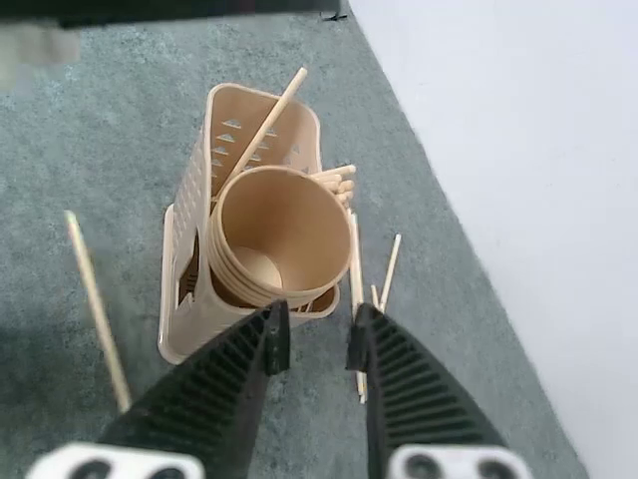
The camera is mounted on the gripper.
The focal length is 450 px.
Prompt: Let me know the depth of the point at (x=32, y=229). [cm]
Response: approximately 35.6 centimetres

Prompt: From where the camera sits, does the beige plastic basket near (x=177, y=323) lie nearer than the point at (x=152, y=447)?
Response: no

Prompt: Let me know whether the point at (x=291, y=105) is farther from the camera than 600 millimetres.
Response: no

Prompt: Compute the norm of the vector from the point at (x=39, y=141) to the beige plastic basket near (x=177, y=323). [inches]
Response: approximately 8.2 inches

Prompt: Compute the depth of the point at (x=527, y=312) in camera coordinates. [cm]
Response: approximately 57.9 centimetres

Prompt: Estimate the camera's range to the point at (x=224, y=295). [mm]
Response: approximately 246 millimetres

